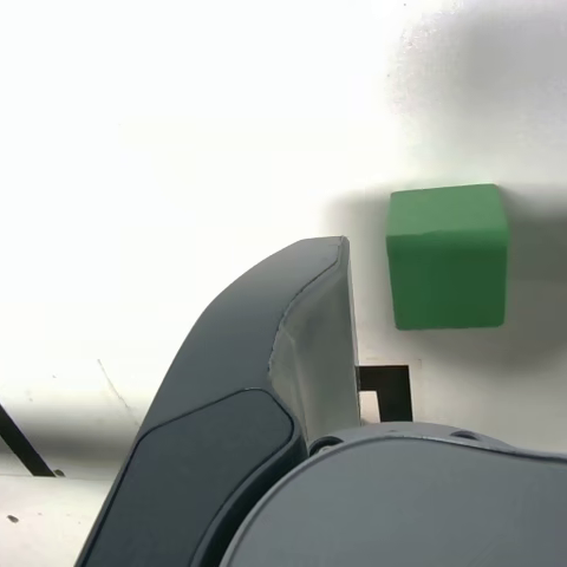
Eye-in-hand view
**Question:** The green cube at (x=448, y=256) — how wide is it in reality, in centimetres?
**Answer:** 3.8

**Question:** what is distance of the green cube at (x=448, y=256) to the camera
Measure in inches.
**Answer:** 5.9

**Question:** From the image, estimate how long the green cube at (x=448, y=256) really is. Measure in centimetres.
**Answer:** 5.4

